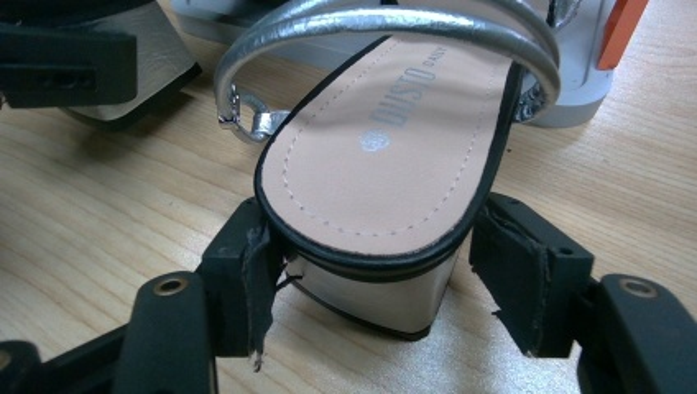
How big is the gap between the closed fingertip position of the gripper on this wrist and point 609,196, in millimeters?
89

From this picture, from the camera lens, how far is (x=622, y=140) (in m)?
0.14

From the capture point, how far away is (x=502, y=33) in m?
0.06

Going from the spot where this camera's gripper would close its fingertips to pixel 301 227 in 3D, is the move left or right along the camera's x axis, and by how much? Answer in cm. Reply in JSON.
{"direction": "left", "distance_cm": 1.7}

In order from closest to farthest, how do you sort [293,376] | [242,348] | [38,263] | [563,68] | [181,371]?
[181,371]
[242,348]
[293,376]
[38,263]
[563,68]

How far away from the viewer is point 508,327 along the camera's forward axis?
78 millimetres

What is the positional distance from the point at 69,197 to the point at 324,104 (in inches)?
5.19

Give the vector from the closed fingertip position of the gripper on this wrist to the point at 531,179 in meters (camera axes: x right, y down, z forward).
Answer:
(0.062, -0.013, 0.024)

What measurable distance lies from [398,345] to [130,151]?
5.59 inches

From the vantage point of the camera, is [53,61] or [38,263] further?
[38,263]

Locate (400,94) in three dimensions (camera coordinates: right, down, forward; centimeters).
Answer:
(1.2, -2.3, 8.2)

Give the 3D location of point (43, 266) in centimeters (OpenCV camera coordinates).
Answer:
(-11.2, 2.6, 13.1)

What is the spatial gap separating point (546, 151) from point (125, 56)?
160 millimetres

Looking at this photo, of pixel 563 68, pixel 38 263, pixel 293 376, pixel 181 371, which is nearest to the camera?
pixel 181 371

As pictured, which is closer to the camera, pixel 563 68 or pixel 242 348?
pixel 242 348

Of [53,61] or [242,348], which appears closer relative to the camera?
[242,348]

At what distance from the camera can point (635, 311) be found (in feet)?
0.18

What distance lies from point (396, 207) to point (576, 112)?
4.81 inches

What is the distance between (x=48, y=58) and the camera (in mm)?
106

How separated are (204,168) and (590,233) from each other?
0.492ft

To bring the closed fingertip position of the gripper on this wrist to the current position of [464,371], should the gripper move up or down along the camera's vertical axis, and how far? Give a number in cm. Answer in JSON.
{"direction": "down", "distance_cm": 4.4}

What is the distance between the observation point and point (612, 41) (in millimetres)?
147

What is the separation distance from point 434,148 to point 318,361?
0.239 ft

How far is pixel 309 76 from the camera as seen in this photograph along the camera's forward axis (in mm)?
182

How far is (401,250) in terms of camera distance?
0.191 feet

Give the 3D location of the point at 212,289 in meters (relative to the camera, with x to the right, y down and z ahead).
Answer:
(-0.024, 0.017, 0.064)

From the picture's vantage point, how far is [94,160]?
0.16 m
